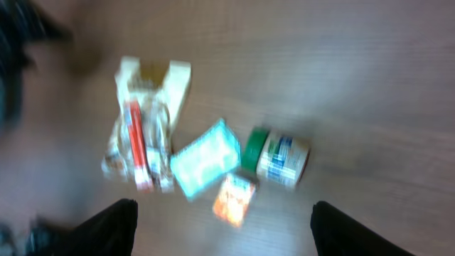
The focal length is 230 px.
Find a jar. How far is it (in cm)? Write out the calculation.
Position in the image: (275, 155)
Edge pixels: (246, 145), (304, 167)
Size in pixels = sqrt((304 - 246)**2 + (167 - 145)**2) = 62 px
Real size ~ 8.7 cm
Depth = focal length * real size / size in pixels = 230 * 8.7 / 62 = 32.3 cm
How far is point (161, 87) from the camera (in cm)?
44.0
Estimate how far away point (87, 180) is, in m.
0.52
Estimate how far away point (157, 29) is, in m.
0.44
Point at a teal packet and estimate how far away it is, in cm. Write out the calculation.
Position in the image: (207, 158)
Edge pixels: (178, 181), (236, 137)
Size in pixels = sqrt((236 - 178)**2 + (181 - 137)**2) = 73 px
Real size ~ 13.0 cm
Depth = focal length * real size / size in pixels = 230 * 13.0 / 73 = 41.0 cm
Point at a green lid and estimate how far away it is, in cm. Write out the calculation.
Position in the image: (259, 134)
Edge pixels: (246, 169), (261, 128)
Size in pixels = sqrt((261 - 246)**2 + (169 - 128)**2) = 44 px
Real size ~ 6.7 cm
Depth = focal length * real size / size in pixels = 230 * 6.7 / 44 = 35.0 cm
